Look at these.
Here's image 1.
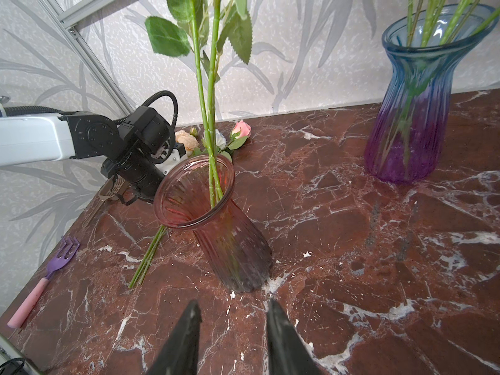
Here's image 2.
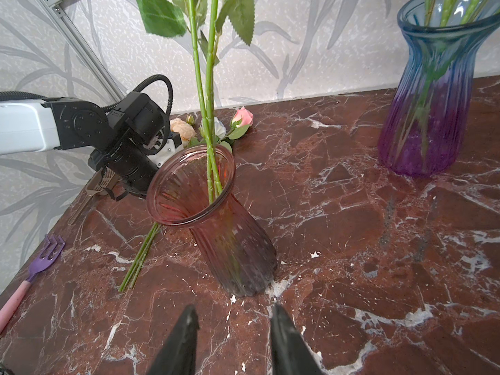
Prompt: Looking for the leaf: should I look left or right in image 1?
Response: left

